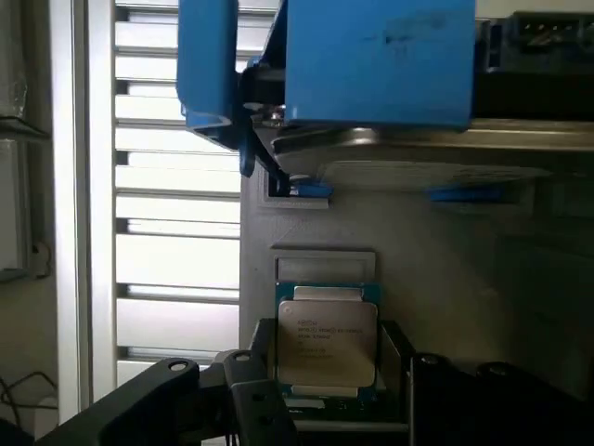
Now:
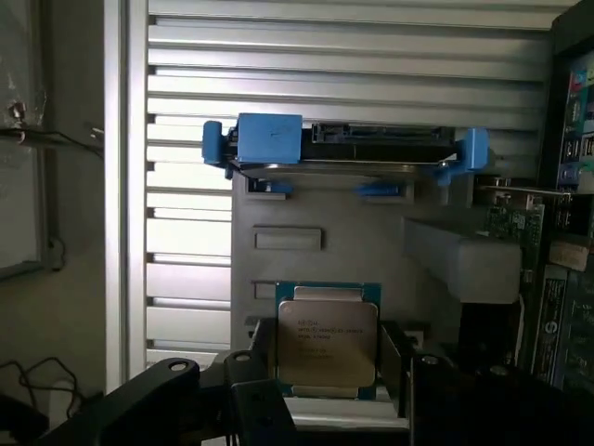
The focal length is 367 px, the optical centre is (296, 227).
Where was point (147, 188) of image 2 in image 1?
[116, 189]
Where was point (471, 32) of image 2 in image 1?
out of view
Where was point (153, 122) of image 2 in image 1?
[125, 92]
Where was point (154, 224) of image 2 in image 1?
[127, 241]
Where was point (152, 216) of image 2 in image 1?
[124, 230]
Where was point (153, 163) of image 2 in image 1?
[126, 153]
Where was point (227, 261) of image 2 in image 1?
[234, 296]
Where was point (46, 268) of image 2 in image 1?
[30, 275]
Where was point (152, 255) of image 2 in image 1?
[126, 286]
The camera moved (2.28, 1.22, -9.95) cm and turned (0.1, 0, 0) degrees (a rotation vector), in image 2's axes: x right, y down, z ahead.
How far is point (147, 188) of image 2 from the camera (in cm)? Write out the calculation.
Same point in image 1: (116, 189)
Lens distortion: small
Without the rotation = (116, 189) rotated by (-0.1, 0, 0) degrees = (116, 190)
Parallax in x = 116 − 147 = -31 px
Pixels from centre = 116 − 296 = -180 px
Depth = (focal length × move right − pixels from centre × move ahead) / parallax = (367 × 2.28 − (-180) × (-9.95)) / (-31) = (836.76 − 1791) / (-31) = -954.24 / (-31) = 30.8 cm
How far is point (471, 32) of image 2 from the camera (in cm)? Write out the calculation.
Same point in image 1: out of view, so can't triangulate
Estimated depth ≈ 29.3 cm
